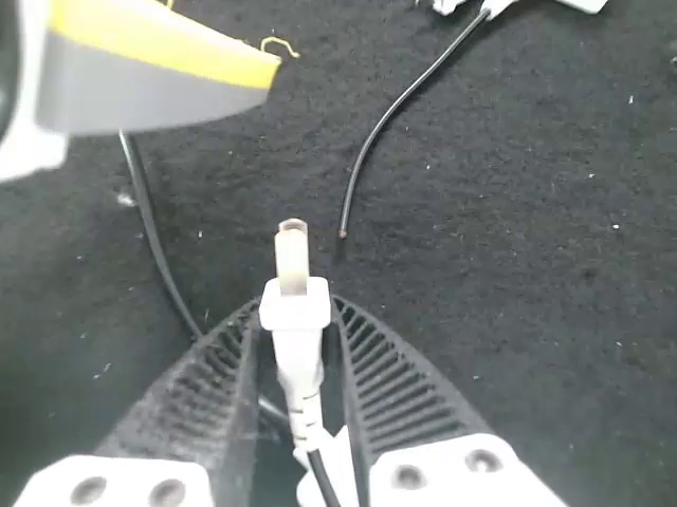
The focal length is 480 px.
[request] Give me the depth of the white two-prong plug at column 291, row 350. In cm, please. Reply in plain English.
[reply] Around 11.5 cm.
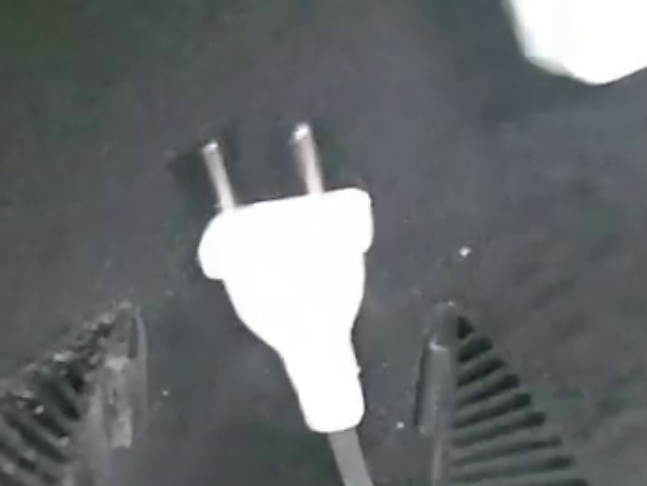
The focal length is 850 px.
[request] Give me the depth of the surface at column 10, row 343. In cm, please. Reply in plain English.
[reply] Around 12.9 cm.
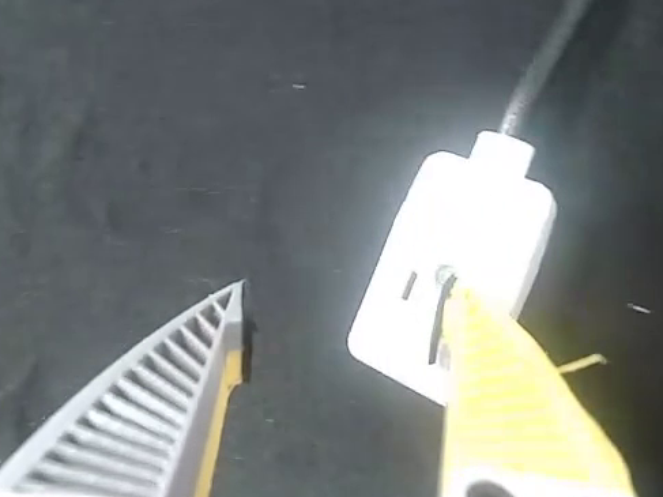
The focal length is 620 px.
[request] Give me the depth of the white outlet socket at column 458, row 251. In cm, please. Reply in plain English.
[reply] Around 13.8 cm.
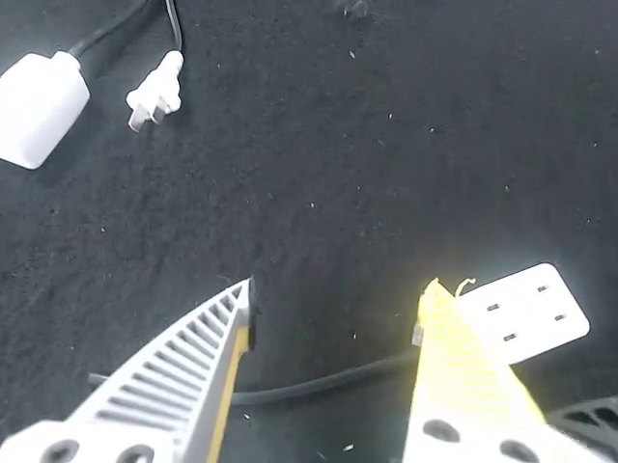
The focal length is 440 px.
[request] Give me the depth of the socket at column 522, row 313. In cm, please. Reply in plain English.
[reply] Around 16.6 cm.
